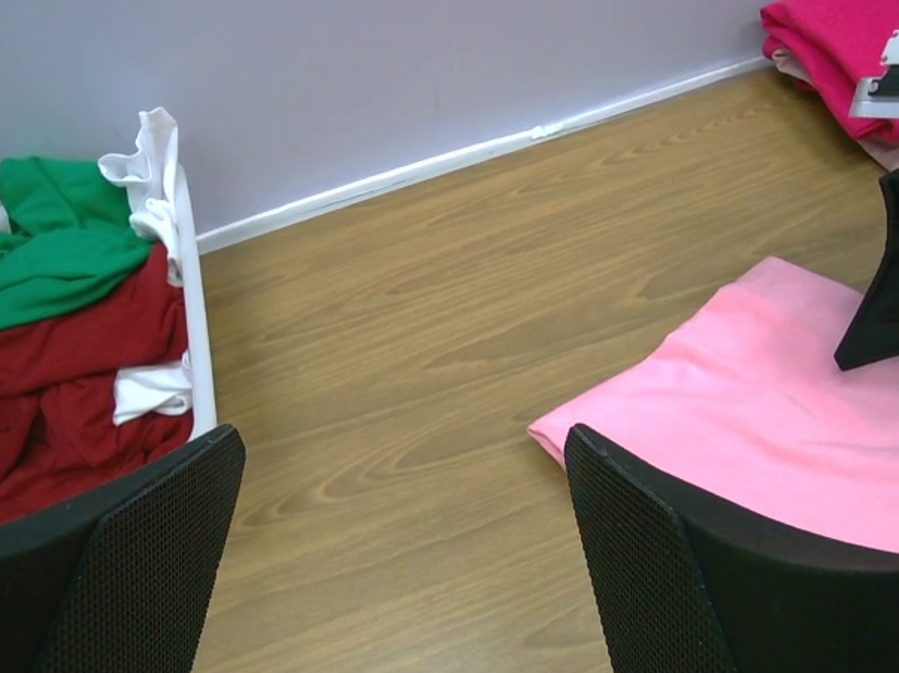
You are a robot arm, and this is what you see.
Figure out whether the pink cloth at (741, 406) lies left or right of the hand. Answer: right
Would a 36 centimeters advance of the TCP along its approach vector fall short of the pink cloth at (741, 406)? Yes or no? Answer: no
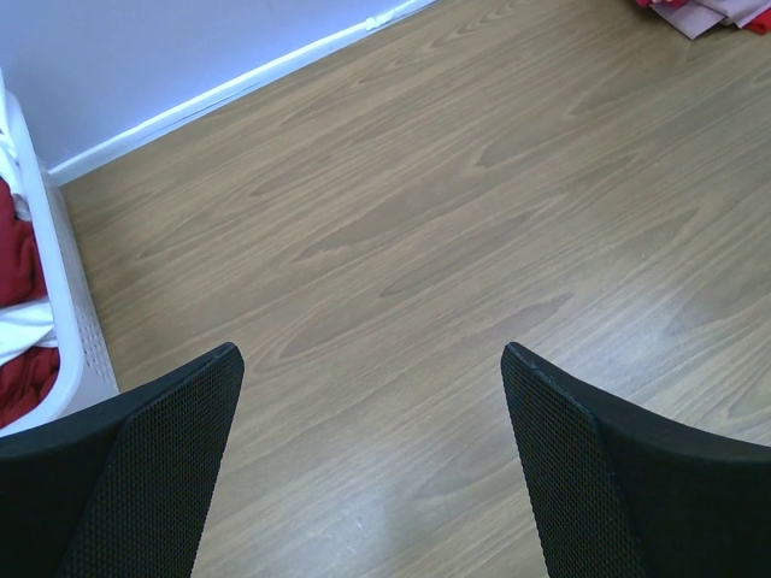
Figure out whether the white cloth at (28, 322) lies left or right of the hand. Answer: left
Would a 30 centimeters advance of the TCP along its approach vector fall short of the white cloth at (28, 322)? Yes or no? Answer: no
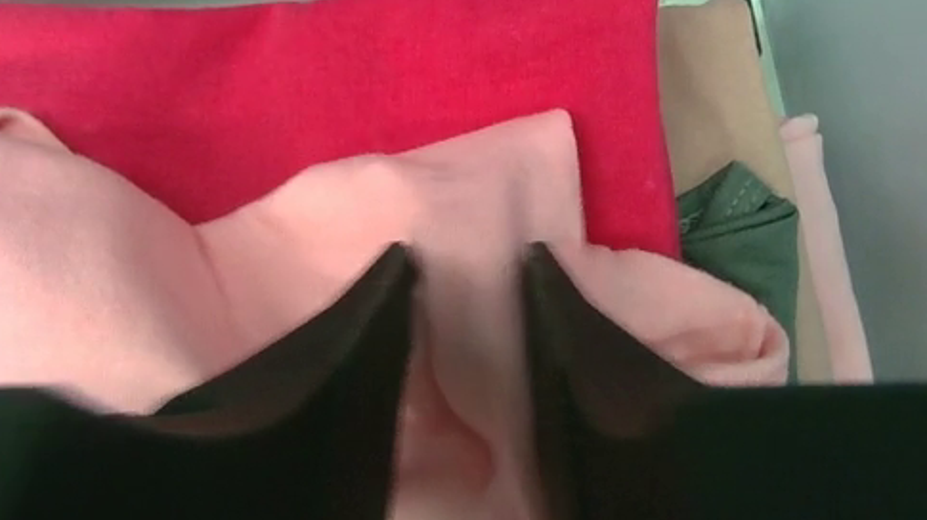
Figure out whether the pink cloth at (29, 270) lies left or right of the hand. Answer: left
